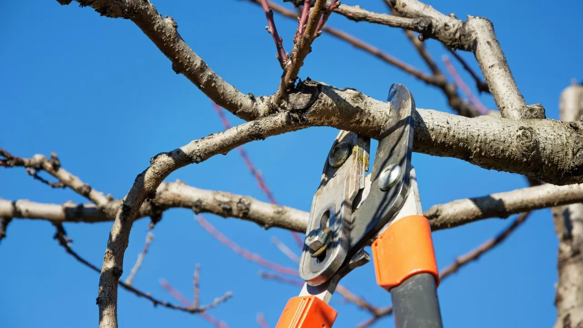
Operator: Which sits in front relative to the camera, the orange plastic sleeve at 404,251 or the thin twig at 460,262?
Robot: The orange plastic sleeve
Operator: How far is the spot at 329,100 from me, looking through this camera?
Robot: Approximately 48.9 centimeters
Operator: in the picture how much farther away the spot at 508,89 is than the spot at 175,52
Robot: Approximately 12.1 centimeters
